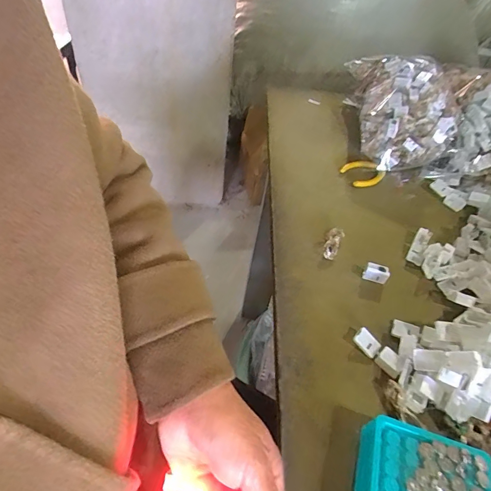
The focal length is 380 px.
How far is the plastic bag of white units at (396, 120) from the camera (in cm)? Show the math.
Opposite edges: (351, 100), (456, 100)
Actual size ≈ 17.1 cm
Size in the image = 456 - 351 = 105 px
Distance = focal length × actual size / size in the image = 380 × 17.1 / 105 = 61.9 cm
